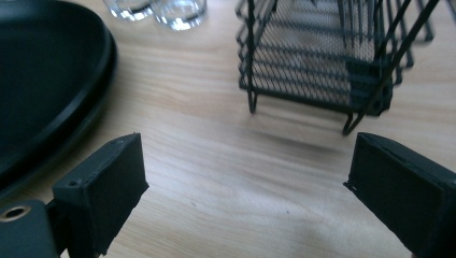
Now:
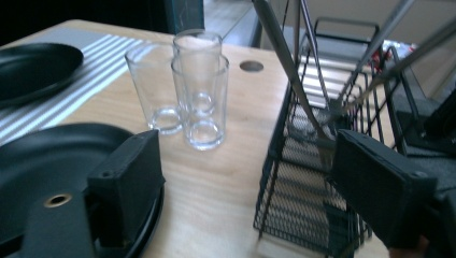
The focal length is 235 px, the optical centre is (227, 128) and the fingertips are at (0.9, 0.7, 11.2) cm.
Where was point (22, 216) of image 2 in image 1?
out of view
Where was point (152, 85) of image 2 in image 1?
out of view
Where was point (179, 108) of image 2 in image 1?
out of view
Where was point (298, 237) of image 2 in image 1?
[305, 96]
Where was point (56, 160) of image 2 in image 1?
out of view
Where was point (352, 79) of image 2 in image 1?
out of view
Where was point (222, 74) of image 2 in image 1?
out of view
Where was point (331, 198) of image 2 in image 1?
[353, 49]
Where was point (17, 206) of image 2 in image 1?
out of view
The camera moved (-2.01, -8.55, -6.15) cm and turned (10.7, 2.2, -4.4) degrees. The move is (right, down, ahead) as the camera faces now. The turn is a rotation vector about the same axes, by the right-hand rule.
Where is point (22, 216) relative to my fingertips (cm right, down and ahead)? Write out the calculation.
Same point in image 1: out of view, so can't triangulate
Estimated depth ≈ 22.8 cm
Right of the camera ≈ -20.1 cm
Down from the camera ≈ 8.6 cm
Offset = (right, down, depth) − fingertips = (-20.1, 8.6, 22.8) − (0.9, 0.7, 11.2) = (-21.0, 7.9, 11.6) cm
Between the fingers? no
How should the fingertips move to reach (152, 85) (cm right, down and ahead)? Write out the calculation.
Same point in image 1: out of view, so can't triangulate
Estimated depth ≈ 26.8 cm
Right of the camera = (x − centre x) × depth ÷ focal length = (152 − 227) × 26.8 ÷ 235 = -8.6 cm
Down from the camera = (y − centre y) × depth ÷ focal length = (85 − 128) × 26.8 ÷ 235 = -4.9 cm
Offset = (right, down, depth) − fingertips = (-8.6, -4.9, 26.8) − (0.9, 0.7, 11.2) = (-9.5, -5.6, 15.6) cm
Between the fingers? no
